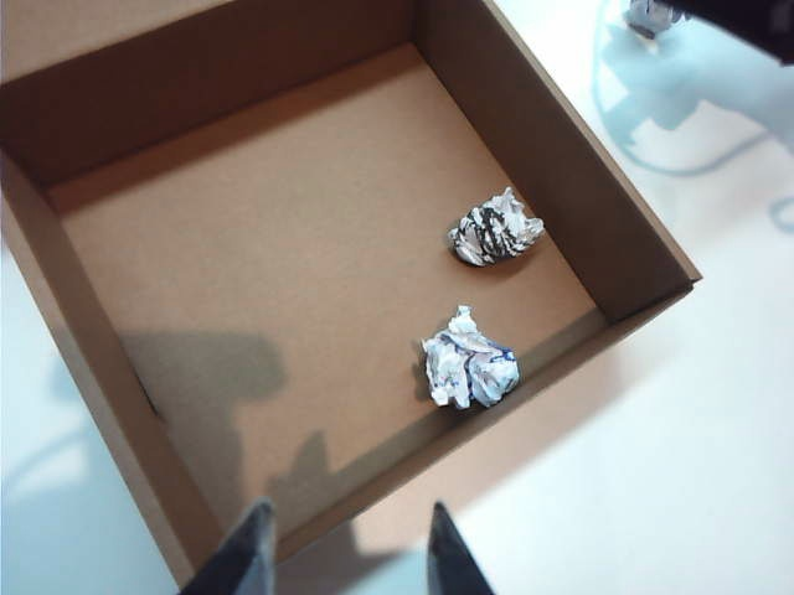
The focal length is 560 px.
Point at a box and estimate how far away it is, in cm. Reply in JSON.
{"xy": [238, 179], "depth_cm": 26.6}
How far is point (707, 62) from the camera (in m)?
0.334
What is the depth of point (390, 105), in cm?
29.1
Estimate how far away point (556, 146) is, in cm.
24.6
